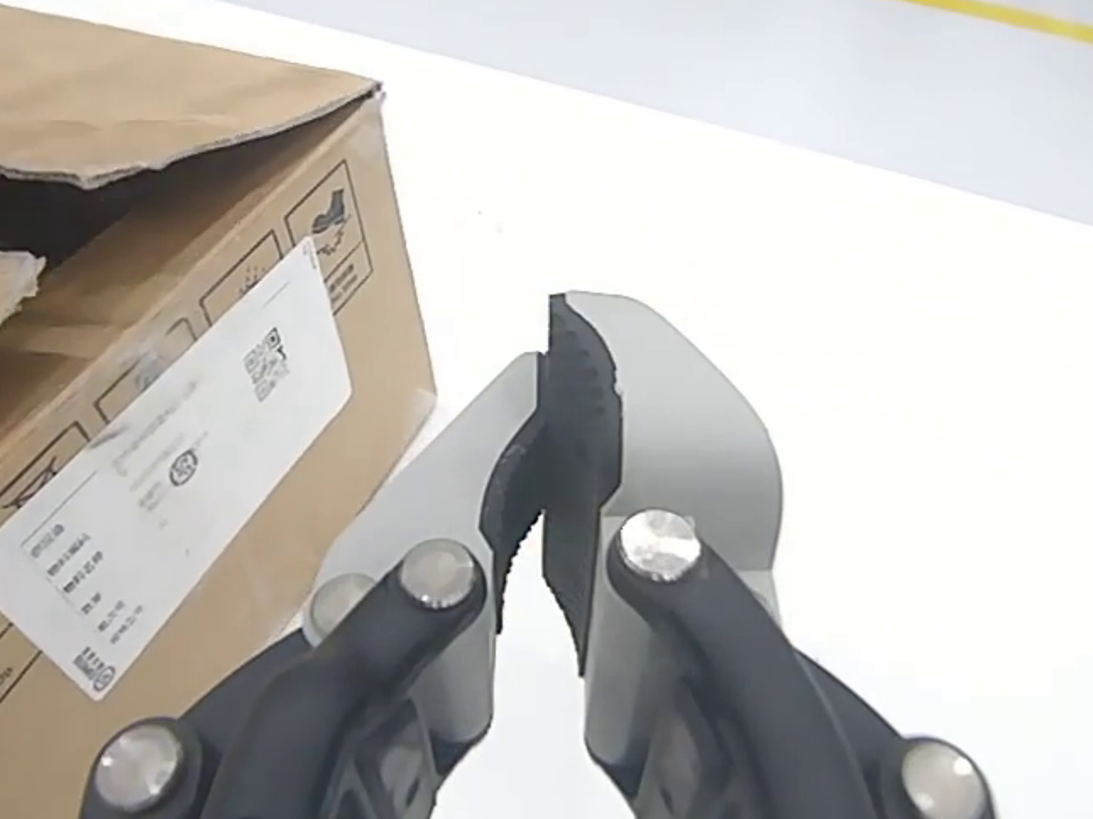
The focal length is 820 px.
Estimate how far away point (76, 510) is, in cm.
19.8
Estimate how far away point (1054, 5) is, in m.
2.031
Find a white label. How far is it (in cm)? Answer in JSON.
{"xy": [120, 537], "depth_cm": 21.3}
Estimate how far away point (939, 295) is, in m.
0.428
